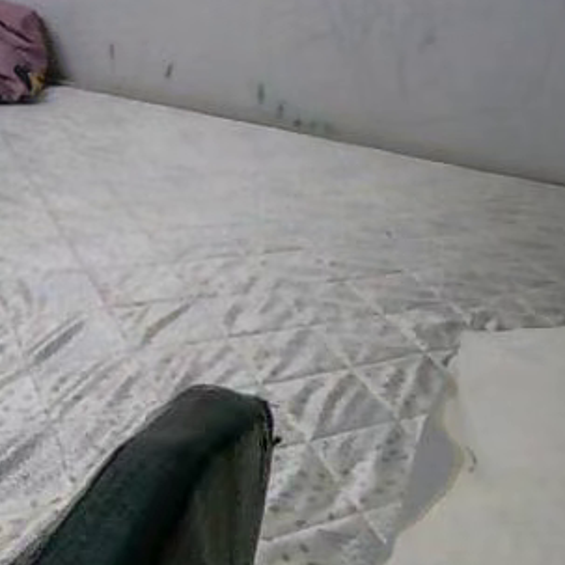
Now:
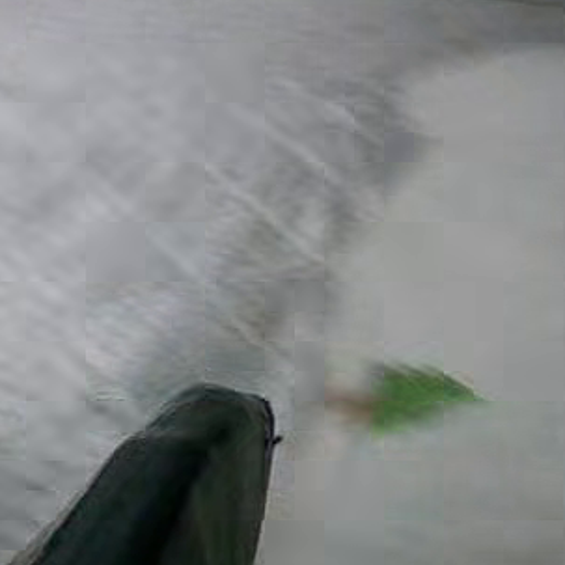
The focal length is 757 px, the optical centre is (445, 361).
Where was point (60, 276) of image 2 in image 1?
hidden
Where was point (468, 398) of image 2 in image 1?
out of view
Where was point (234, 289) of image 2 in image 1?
[284, 548]
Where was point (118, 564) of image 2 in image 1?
on the gripper
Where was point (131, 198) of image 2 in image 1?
hidden
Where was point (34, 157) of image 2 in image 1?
[130, 380]
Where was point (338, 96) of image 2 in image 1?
[411, 307]
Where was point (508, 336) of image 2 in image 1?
out of view
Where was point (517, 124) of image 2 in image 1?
[547, 458]
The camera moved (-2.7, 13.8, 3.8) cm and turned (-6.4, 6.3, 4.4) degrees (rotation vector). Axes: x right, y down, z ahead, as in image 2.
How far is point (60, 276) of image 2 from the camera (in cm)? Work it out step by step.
In image 1: hidden, so can't triangulate
Depth ≈ 50.7 cm
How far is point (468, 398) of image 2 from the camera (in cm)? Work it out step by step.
In image 1: out of view, so can't triangulate
Depth ≈ 26.5 cm
